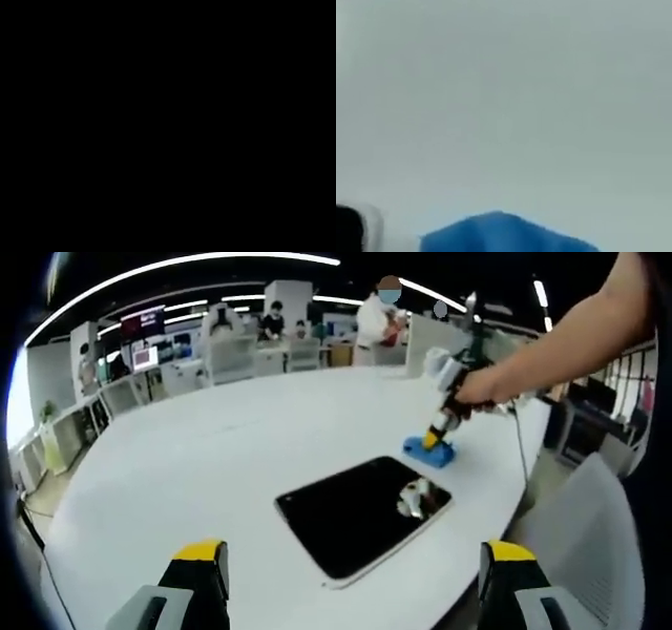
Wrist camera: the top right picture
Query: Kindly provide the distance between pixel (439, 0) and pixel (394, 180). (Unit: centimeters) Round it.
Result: 18 cm
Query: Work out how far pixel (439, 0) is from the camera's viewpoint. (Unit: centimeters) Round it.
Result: 24 cm
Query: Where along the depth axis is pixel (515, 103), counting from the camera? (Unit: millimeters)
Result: 163 mm
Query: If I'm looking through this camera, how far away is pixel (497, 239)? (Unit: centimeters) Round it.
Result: 11 cm
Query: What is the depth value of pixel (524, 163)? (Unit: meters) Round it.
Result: 0.14 m
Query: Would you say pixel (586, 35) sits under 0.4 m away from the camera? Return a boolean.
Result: true
